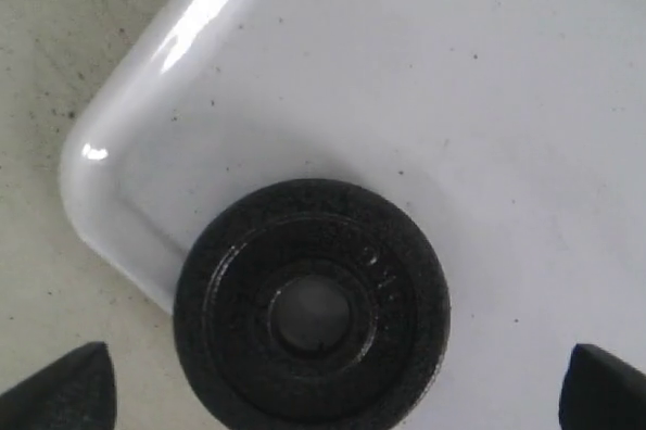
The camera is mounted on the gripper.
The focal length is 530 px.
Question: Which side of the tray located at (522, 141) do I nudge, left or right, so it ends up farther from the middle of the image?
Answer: left

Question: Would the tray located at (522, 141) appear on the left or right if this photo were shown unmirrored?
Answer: right

